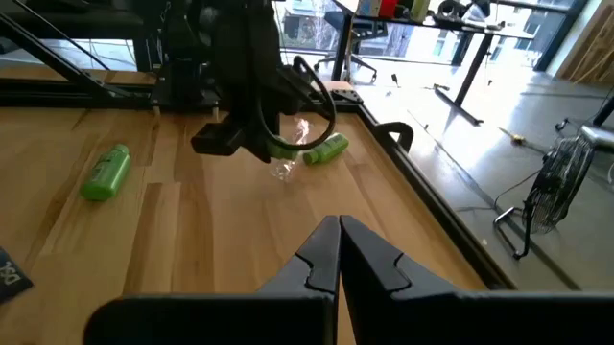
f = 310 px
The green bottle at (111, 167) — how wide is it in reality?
4.1 cm
